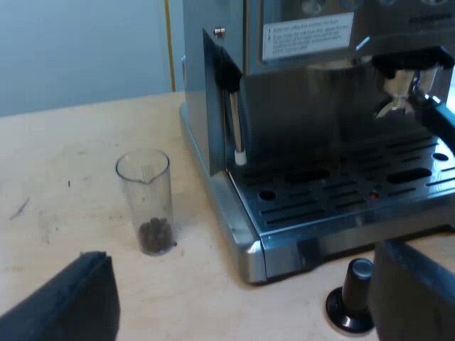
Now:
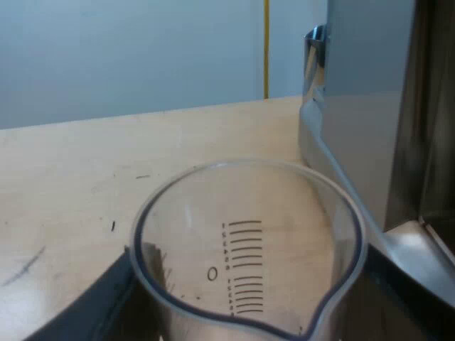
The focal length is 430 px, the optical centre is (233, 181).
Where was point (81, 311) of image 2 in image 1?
on the gripper
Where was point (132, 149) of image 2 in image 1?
[72, 133]
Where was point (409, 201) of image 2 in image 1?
[220, 162]
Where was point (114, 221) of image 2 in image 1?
[69, 181]
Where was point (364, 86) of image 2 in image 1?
[198, 107]
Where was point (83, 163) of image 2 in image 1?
[40, 145]
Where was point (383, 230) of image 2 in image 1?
[210, 176]
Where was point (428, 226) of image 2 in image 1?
[229, 172]
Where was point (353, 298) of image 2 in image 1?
on the gripper
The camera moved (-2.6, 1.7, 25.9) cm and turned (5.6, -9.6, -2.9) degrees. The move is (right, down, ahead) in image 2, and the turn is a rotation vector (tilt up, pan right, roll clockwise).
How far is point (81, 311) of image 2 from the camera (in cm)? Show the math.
Same point in image 1: it moves with the camera, so can't triangulate
Estimated depth: about 8.3 cm
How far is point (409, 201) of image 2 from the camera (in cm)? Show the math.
Same point in image 1: (220, 162)
Lens distortion: small
With the camera's turn undone = (220, 162) rotated by (-5.6, 9.6, 2.9) degrees = (292, 205)
Shift in x = 292 - 409 = -117 px
Pixels from centre = 292 - 233 = 59 px
Depth = (focal length * move right - pixels from centre * move ahead) / shift = (430 * (-2.6) - 59 * 25.9) / (-117) = (-1118 - 1528.1) / (-117) = -2646.1 / (-117) = 22.6 cm
